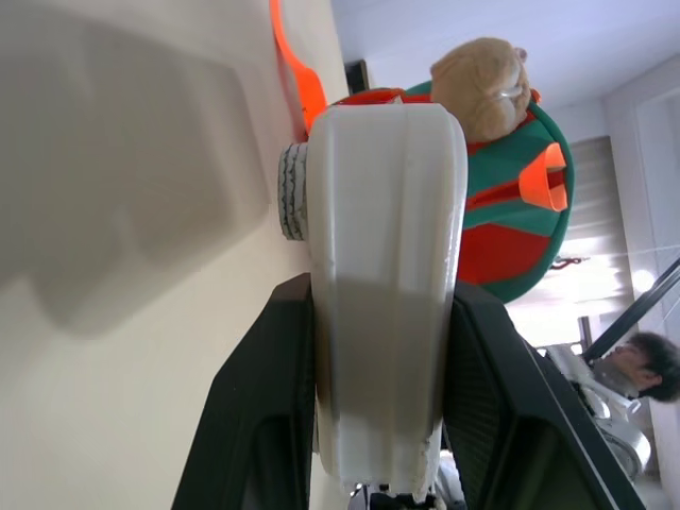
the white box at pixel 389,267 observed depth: 7.5 cm
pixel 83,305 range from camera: 11.8 cm
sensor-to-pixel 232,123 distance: 20.7 cm
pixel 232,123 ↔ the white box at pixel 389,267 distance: 16.1 cm
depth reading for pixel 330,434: 8.9 cm
